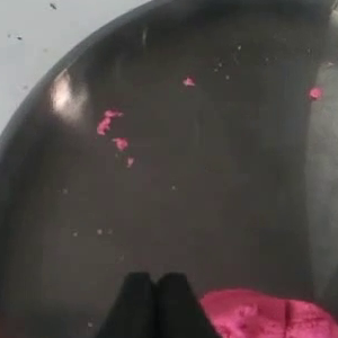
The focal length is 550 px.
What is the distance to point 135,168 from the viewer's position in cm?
21.4

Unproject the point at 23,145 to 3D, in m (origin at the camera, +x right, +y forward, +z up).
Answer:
(-0.052, 0.195, 0.008)

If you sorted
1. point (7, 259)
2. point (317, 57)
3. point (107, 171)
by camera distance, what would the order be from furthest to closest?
point (317, 57) → point (107, 171) → point (7, 259)

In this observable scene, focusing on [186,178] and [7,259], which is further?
[186,178]

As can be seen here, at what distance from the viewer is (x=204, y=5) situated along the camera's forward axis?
23.4cm

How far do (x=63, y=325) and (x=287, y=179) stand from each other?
109 millimetres

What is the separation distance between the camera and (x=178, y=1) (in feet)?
0.747

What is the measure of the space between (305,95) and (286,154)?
31 millimetres

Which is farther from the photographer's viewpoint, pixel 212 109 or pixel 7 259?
pixel 212 109

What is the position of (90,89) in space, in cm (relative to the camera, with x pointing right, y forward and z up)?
(-3.0, 21.1, 3.0)

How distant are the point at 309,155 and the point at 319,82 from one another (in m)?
0.036

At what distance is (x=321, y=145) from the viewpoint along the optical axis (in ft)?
0.804

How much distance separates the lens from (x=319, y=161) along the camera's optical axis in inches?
9.55

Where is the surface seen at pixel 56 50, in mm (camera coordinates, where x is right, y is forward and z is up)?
(-45, 220, 48)

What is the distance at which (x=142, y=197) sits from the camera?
212 mm

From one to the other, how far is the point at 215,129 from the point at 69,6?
0.260 ft

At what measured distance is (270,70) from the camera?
24.7 cm

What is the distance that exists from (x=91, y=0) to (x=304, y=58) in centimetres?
9.8

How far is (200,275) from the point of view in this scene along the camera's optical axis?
21.0 centimetres

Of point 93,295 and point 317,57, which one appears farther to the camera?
point 317,57

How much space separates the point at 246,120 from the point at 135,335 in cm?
15.9

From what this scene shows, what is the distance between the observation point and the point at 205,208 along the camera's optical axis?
219mm

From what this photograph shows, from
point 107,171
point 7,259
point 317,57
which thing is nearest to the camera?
point 7,259
